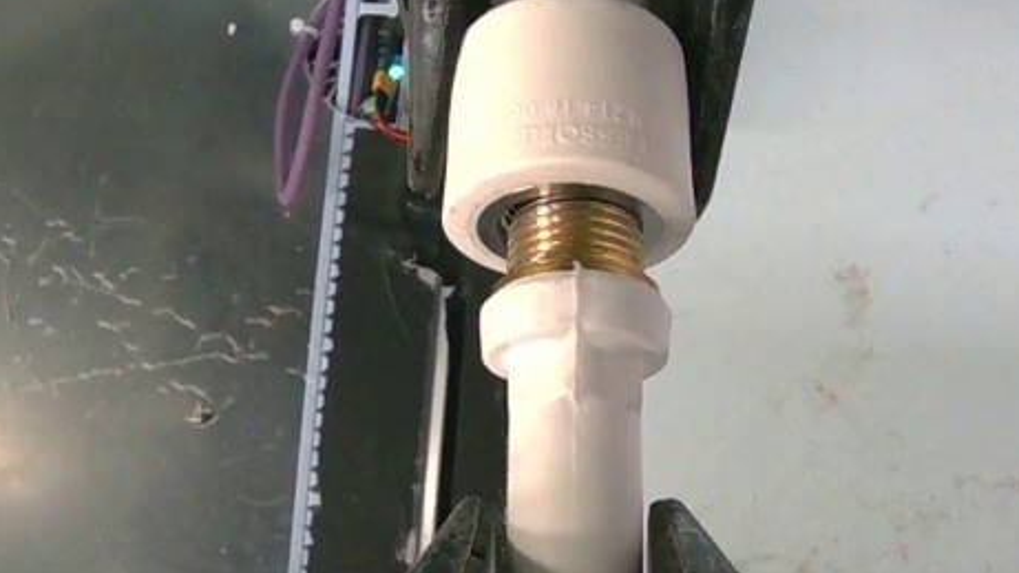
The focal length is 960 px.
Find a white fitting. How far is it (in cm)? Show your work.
Location: (569, 107)
Endpoints: (449, 135), (687, 124)
Apparent size = √((687 - 449)² + (135 - 124)²) = 238 px
Physical size ≈ 3.5 cm
Depth = focal length · physical size / apparent size = 960 · 3.5 / 238 = 14.1 cm
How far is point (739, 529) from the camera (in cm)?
53.2
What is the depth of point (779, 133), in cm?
56.0
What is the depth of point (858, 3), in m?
0.57
